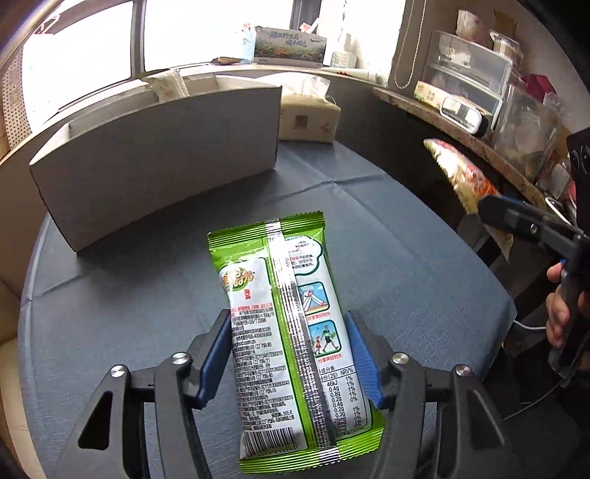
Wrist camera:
### Say the depth of the surface at x=460, y=282. Tell me briefly.
About 20.9 cm from the camera.

### How far away does the surface at x=231, y=399 sit from the point where this was shot? Tell me briefly.
Maybe 12.2 cm.

### How far is the surface at x=395, y=384 from where the picture was taken? Tell me briefly.
Roughly 6.6 cm.

